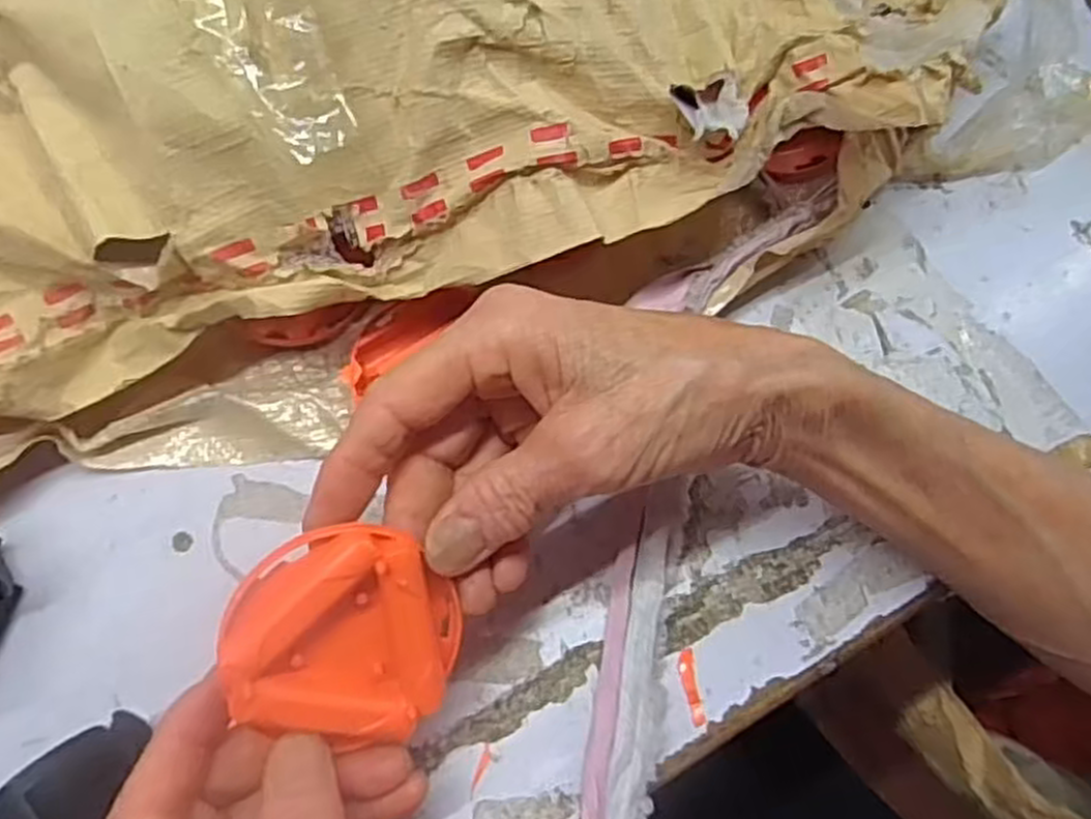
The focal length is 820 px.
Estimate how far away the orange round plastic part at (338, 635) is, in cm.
22.6
